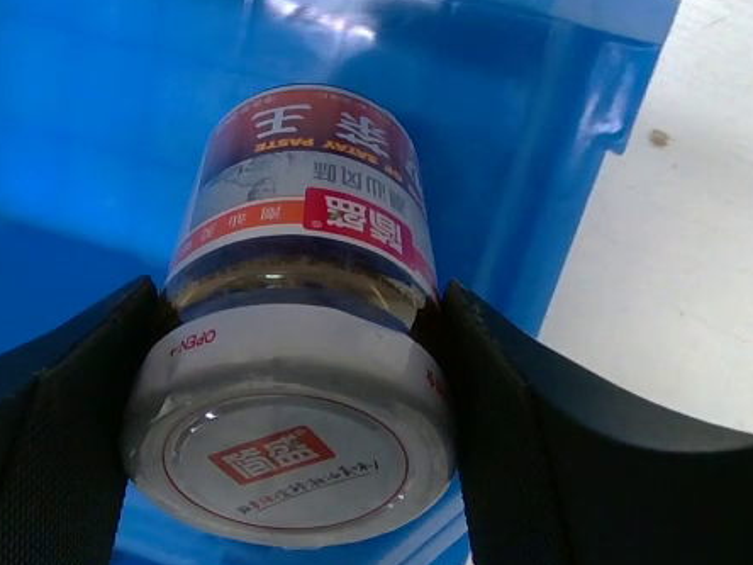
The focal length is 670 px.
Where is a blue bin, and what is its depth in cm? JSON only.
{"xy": [27, 21], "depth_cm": 25.3}
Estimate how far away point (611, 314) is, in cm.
24.6
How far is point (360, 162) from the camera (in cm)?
13.8
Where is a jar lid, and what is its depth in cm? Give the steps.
Pixel: (290, 426)
Endpoints: (128, 425), (448, 425)
Size in pixels = 448 - 128 = 320 px
Real size ≈ 5.1 cm
Distance from the camera = focal length · real size / size in pixels = 670 · 5.1 / 320 = 10.7 cm
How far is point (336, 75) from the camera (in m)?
0.237
